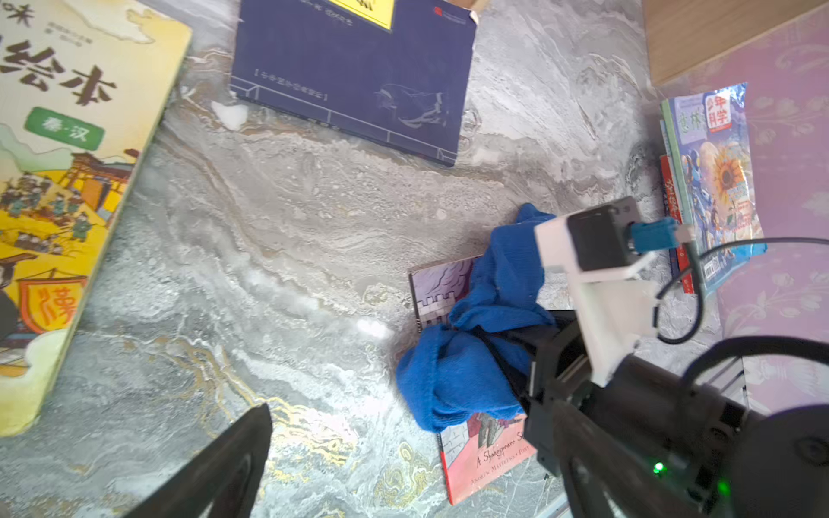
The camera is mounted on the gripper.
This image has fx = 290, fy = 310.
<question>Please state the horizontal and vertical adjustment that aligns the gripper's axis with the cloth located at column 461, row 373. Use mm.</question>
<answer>39 right / 91 down</answer>
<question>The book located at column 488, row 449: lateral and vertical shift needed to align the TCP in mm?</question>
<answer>75 right / 197 down</answer>
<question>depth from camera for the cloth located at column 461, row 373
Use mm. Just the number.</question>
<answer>226</answer>
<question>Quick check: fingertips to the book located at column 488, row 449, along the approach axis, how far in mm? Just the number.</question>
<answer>109</answer>
